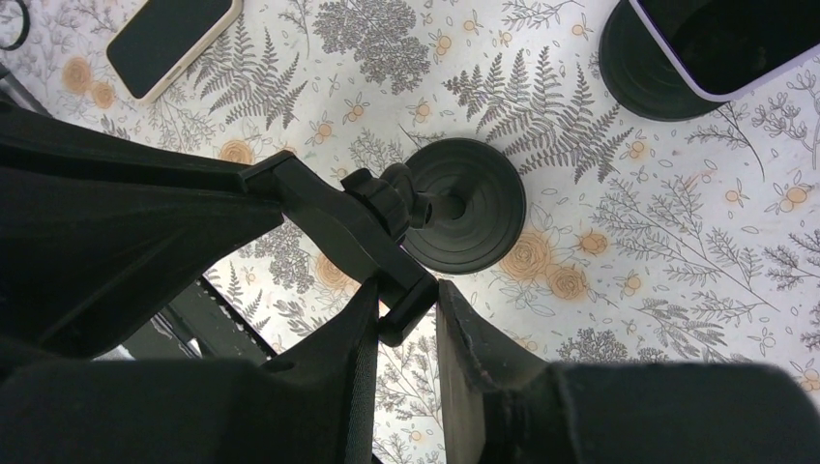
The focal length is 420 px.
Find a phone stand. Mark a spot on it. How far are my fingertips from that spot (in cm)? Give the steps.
Where the fingertips would meet: at (411, 288), depth ≈ 14.9 cm
Phone stand: at (644, 82), depth ≈ 31.2 cm
Forward = object depth - fingertip depth = 31.2 - 14.9 = 16.3 cm
Right of the fingertips ≈ 17.4 cm
Down from the fingertips ≈ -13.4 cm
Distance = √(forward² + right² + down²) = √(16.3² + 17.4² + (-13.4)²) = 27.3 cm
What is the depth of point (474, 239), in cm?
35.1
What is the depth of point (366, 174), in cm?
15.4
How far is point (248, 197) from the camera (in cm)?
14.7
